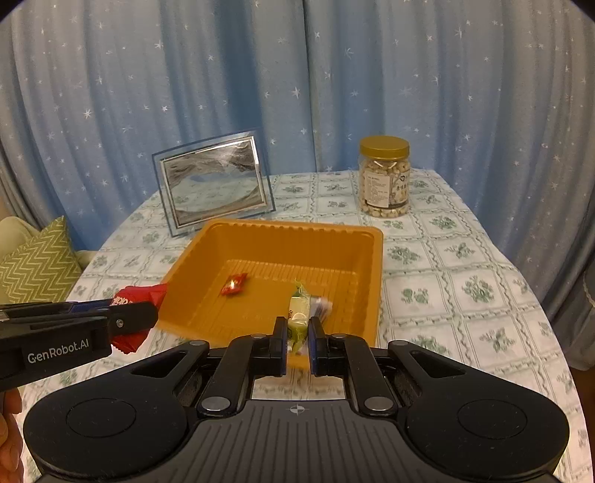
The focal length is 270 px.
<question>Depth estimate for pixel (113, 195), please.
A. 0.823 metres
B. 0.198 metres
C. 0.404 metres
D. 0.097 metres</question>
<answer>A</answer>
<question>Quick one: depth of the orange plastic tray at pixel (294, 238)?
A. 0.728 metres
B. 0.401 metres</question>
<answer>B</answer>
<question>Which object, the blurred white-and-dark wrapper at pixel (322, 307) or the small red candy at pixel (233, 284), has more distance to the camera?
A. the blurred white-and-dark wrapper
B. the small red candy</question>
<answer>B</answer>
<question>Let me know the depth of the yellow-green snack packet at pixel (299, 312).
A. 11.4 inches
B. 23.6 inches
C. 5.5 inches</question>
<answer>C</answer>
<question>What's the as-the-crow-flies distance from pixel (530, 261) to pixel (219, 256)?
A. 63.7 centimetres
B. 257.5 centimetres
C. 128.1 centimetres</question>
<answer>C</answer>
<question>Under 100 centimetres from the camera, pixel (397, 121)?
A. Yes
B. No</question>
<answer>A</answer>
